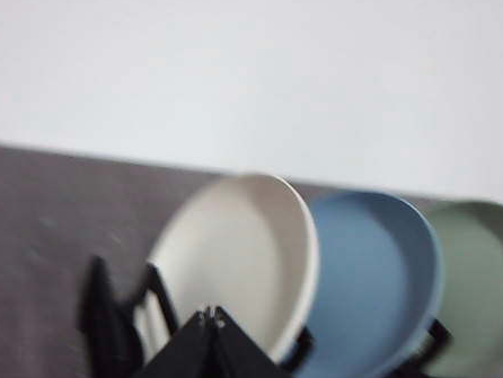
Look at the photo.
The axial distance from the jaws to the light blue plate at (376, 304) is 11.5 inches.
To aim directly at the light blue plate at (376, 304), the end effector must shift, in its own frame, down.
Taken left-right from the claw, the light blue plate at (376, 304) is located 5.9 inches to the right.
